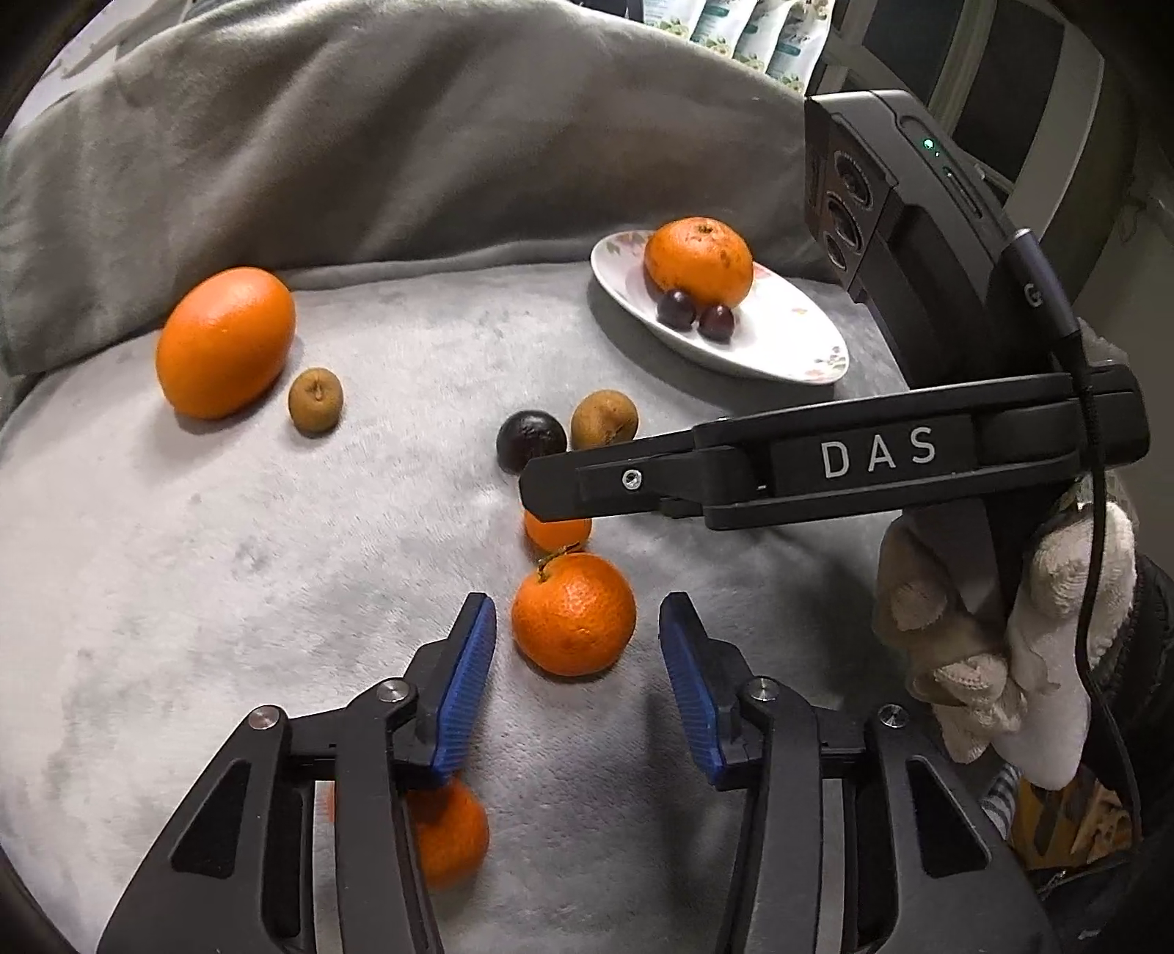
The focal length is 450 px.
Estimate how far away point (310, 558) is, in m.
0.14
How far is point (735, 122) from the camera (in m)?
0.25
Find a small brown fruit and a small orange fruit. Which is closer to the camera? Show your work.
Small brown fruit: pixel (605, 415), depth ≈ 17.7 cm
Small orange fruit: pixel (577, 607), depth ≈ 11.6 cm
Depths: 11.6 < 17.7
Closer: small orange fruit
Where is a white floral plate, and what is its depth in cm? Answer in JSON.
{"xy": [784, 339], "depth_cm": 28.2}
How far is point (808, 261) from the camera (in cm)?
39.5
